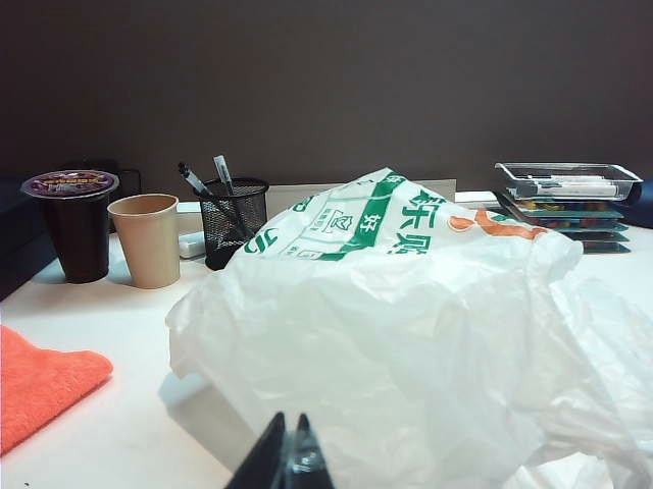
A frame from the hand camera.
Quick one: lateral offset from the jaws to the orange cloth at 41,380? No need to be exact.
=> left 218 mm
Along the approach vector, what's the offset from the TCP to the bag at 429,326? No need to be exact.
=> 141 mm
Tell me how much farther the gripper must advance to line up with the orange cloth at 41,380. No need to be exact.
=> 195 mm
